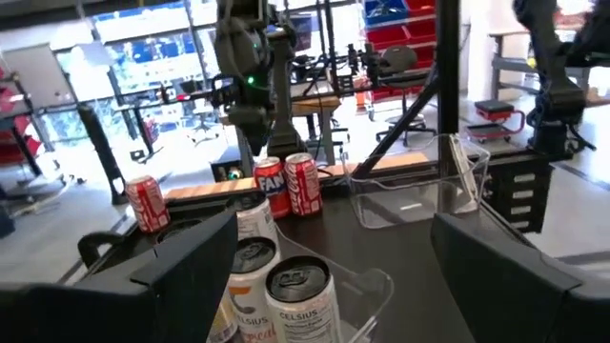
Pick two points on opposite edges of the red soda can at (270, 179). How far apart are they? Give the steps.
Real span ≈ 12.9 cm
Edges: (265, 158), (279, 217)
Span in pixels = √((279 − 265)² + (217 − 158)²) = 61 px
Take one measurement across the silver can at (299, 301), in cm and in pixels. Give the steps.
Real span ≈ 5.2 cm
Edges: (269, 305), (335, 297)
Span in pixels = √((335 − 269)² + (305 − 297)²) = 66 px
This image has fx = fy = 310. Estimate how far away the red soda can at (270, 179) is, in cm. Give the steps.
Distance = focal length × real span ÷ span in pixels = 310 × 12.9 ÷ 61 = 65.6 cm
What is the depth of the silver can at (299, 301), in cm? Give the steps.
Distance = focal length × real span ÷ span in pixels = 310 × 5.2 ÷ 66 = 24.4 cm
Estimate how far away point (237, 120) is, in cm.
48.9
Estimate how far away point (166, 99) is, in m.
3.810
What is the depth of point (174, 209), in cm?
77.7
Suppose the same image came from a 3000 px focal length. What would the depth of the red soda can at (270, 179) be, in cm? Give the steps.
Distance = focal length × real span ÷ span in pixels = 3000 × 12.9 ÷ 61 = 634.4 cm
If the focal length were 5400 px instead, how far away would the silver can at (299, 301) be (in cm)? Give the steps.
Distance = focal length × real span ÷ span in pixels = 5400 × 5.2 ÷ 66 = 425.5 cm
